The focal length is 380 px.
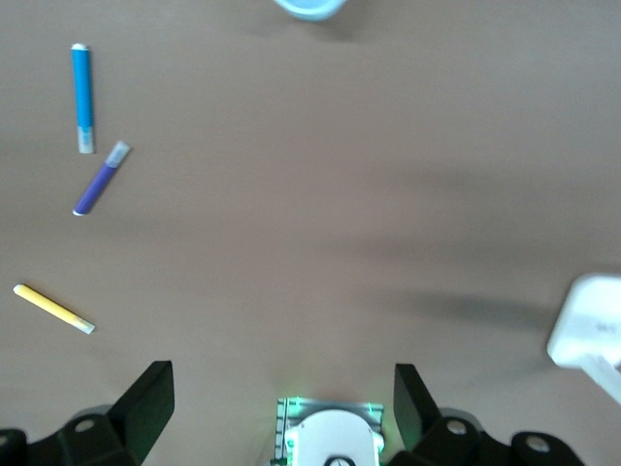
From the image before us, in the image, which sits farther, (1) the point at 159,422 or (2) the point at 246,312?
(2) the point at 246,312

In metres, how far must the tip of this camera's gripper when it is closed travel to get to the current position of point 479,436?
0.084

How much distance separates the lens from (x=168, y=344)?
63.7 centimetres

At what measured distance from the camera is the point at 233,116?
488mm

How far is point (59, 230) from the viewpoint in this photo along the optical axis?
55.7 cm

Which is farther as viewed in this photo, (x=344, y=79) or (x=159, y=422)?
(x=344, y=79)

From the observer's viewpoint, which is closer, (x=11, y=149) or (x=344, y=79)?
(x=344, y=79)

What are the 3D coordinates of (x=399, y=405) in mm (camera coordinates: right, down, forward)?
(32, 63, 138)

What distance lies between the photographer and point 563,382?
0.653 metres

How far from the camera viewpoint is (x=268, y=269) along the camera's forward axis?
1.888ft

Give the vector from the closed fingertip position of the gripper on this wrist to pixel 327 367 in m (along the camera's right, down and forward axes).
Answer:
(0.036, 0.171, 0.486)

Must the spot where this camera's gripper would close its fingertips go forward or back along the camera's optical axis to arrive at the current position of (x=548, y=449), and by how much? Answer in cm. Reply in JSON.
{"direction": "back", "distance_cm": 7.1}

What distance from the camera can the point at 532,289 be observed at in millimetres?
581

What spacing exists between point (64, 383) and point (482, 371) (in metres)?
0.749

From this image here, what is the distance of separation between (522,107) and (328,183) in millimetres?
267

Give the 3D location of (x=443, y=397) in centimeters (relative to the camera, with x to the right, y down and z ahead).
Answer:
(23.6, 29.4, 67.2)

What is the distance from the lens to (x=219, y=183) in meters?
0.524

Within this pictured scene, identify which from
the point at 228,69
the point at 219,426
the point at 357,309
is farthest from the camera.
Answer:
the point at 219,426

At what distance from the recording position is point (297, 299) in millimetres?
596

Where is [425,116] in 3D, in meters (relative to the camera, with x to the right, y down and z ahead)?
(0.145, -0.153, 0.482)

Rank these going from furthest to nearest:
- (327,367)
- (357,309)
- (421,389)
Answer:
1. (327,367)
2. (357,309)
3. (421,389)

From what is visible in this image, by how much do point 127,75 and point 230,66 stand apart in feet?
0.434

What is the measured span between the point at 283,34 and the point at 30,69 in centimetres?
32.4

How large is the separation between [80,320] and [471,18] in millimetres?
717

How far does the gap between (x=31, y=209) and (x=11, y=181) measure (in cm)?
4.5

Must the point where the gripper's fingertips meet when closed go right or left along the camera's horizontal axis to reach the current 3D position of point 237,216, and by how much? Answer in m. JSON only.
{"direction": "left", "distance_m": 0.098}

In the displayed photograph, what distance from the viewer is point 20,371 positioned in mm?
667
